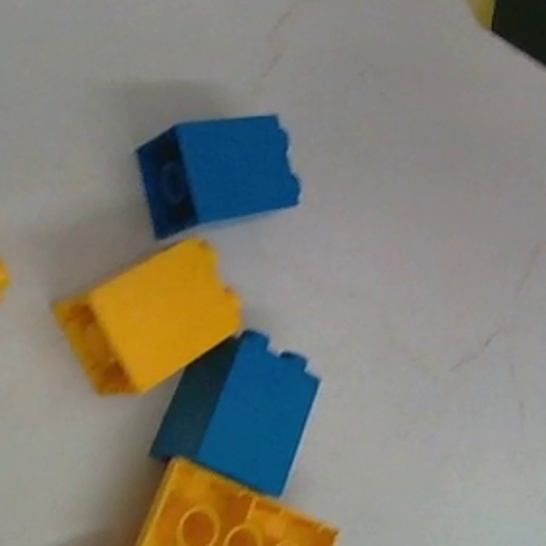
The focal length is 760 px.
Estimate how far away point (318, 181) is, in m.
0.300
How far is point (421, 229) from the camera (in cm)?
32.9
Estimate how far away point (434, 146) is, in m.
0.345
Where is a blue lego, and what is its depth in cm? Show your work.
Position in the image: (239, 411)
Endpoints: (216, 471), (262, 336)
Span in pixels = sqrt((262 - 216)^2 + (471 - 336)^2) = 143 px
True span ≈ 4.2 cm
Distance = focal length * true span / span in pixels = 760 * 4.2 / 143 = 22.3 cm
